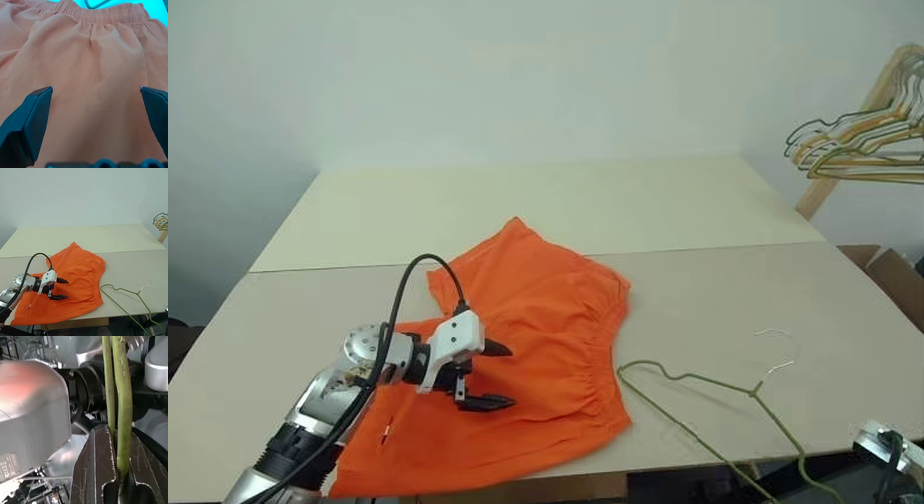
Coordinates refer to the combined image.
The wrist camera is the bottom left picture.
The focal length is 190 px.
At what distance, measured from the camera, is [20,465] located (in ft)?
0.56

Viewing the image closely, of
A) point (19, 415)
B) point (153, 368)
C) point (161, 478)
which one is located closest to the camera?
point (161, 478)

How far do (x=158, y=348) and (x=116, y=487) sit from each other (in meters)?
0.26

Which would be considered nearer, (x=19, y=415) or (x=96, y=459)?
(x=96, y=459)

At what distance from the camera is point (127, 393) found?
0.06m

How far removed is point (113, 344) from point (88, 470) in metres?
0.04

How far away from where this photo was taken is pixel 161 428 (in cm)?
62.9

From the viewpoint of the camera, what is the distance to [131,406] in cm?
6.2

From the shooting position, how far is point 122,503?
6.6 centimetres

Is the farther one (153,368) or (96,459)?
(153,368)

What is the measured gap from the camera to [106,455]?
0.07 meters

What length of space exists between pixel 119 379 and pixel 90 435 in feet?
0.10

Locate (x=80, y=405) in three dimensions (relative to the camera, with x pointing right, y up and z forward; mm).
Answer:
(-4, 19, 249)

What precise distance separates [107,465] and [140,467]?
11 mm

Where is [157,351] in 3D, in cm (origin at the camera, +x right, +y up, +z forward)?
(10.7, 9.9, 26.2)

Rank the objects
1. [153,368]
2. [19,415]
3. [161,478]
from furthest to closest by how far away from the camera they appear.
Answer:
[153,368] → [19,415] → [161,478]

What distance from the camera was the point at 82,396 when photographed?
0.25 meters

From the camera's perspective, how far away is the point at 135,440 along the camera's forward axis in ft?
0.25

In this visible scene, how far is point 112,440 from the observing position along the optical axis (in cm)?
7.5

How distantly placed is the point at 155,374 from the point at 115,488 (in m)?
0.23

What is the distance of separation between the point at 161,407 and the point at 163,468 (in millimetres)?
236

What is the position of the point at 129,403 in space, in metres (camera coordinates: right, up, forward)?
(0.016, 0.006, 0.062)
